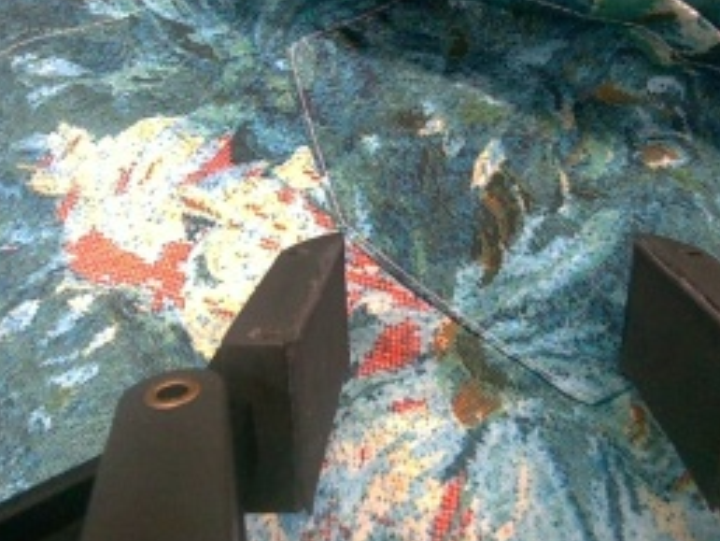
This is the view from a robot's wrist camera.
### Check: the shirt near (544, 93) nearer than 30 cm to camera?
Yep

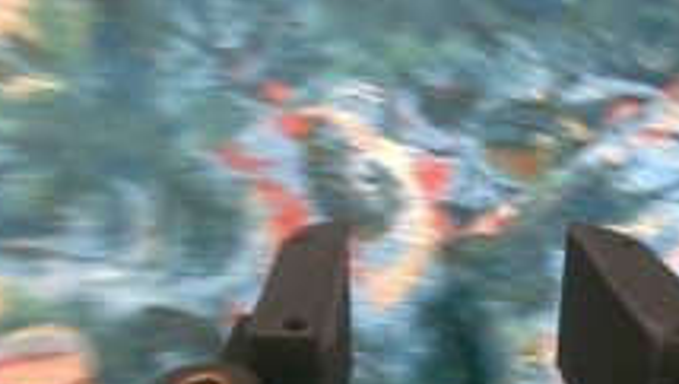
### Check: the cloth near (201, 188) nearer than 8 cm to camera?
Nope

